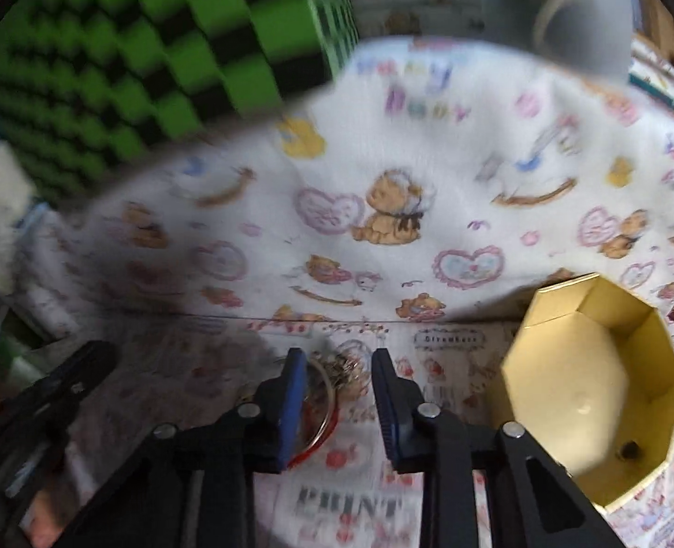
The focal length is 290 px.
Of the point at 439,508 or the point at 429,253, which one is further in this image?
the point at 429,253

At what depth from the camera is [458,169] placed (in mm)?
91

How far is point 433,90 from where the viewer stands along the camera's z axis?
71 millimetres

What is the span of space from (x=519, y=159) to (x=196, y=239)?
0.153 m

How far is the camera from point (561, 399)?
0.111 metres

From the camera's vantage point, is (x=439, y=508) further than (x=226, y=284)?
No

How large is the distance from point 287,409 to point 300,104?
3.78 inches

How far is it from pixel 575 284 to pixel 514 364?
0.190 ft

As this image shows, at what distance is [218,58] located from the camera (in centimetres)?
5.2

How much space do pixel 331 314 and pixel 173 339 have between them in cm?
13.1

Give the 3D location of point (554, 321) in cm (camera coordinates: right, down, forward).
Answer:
(13.8, 2.9, 14.0)

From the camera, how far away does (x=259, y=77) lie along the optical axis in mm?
57

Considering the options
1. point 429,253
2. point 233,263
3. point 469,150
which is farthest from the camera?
point 233,263

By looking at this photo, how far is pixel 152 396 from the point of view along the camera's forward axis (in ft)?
0.536

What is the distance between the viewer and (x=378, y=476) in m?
0.116

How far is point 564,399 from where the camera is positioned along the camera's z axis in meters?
0.110

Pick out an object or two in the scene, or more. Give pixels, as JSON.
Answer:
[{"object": "red-and-silver bangle", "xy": [324, 428]}, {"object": "yellow octagonal box", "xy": [573, 398]}]

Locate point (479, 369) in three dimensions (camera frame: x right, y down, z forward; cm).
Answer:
(8.1, 5.3, 14.1)
